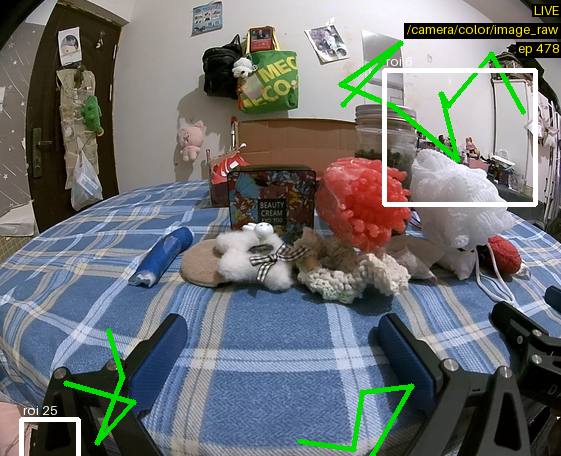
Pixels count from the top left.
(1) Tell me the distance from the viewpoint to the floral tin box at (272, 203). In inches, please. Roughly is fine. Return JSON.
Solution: {"answer_in": 7}
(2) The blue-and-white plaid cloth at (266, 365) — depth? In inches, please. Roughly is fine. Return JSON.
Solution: {"answer_in": 3}
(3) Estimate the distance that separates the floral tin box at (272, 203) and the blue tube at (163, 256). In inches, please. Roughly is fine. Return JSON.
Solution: {"answer_in": 4}
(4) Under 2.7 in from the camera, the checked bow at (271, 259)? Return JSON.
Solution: {"answer": false}
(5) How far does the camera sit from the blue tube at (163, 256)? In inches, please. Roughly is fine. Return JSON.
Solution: {"answer_in": 6}
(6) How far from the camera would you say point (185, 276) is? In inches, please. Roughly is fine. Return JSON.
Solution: {"answer_in": 6}
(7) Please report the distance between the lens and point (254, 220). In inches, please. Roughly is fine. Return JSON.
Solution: {"answer_in": 7}
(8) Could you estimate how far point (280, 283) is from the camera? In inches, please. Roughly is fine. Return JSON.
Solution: {"answer_in": 5}
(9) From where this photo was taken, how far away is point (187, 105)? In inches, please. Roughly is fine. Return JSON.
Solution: {"answer_in": 50}
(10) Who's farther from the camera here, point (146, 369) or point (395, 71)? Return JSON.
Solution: {"answer": "point (395, 71)"}
